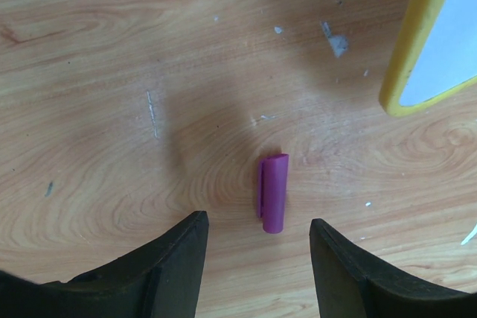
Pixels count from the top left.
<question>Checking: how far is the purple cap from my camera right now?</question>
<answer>It's about 15.8 cm away.</answer>
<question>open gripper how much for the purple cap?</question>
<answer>1.4 cm or so.</answer>
